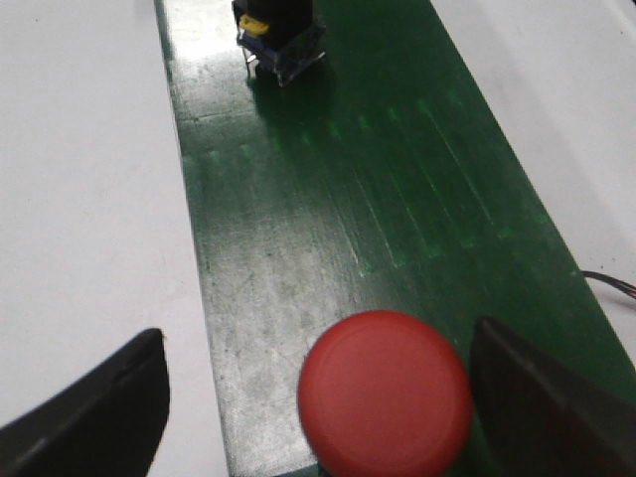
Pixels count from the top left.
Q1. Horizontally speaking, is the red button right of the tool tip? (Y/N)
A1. Y

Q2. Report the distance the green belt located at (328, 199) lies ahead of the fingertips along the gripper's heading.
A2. About 10.7 cm

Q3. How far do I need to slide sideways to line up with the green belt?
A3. 0.2 cm right

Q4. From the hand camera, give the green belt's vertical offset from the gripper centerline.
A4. 0.7 cm up

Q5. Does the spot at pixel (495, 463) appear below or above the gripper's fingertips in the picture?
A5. Below

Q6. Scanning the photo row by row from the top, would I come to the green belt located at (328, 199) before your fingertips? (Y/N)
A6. Y

